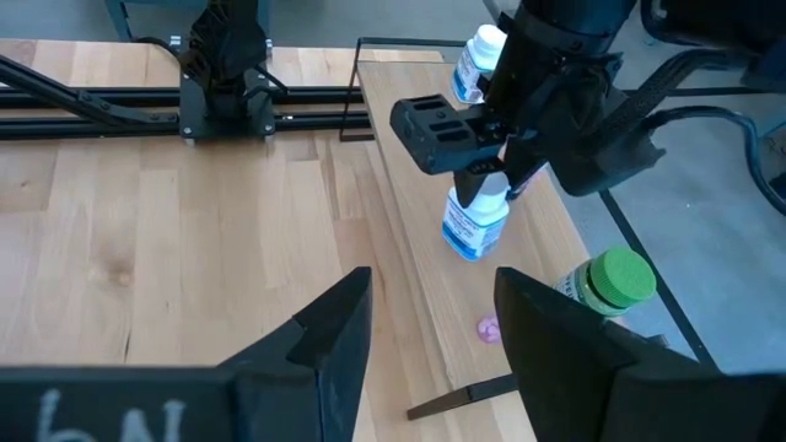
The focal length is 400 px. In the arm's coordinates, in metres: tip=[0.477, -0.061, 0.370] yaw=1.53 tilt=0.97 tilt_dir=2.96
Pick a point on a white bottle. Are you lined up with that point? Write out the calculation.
White bottle: at (473, 225)
Where the gripper would land if lowered straight down: (330, 432)
Offset right in the picture: about 0.093 m
Offset up in the picture: about 0.138 m
Picture right, in the arm's axes = (cos(yaw), sin(yaw)) = (cos(1.53), sin(1.53)) = (0.041, 0.999)
Picture up, in the arm's axes = (-sin(yaw), cos(yaw)) = (-0.999, 0.041)
Move = offset right * picture right + offset up * picture up = 0.093 * (0.041, 0.999) + 0.138 * (-0.999, 0.041) = (-0.134, 0.099) m
New position = tip + move = (0.477, -0.061) + (-0.134, 0.099) = (0.343, 0.038) m
Length of the move = sqrt((-0.134)^2 + 0.099^2) = 0.167 m
Lined up (within 0.02 m)? 0.167 >= 0.02, so no
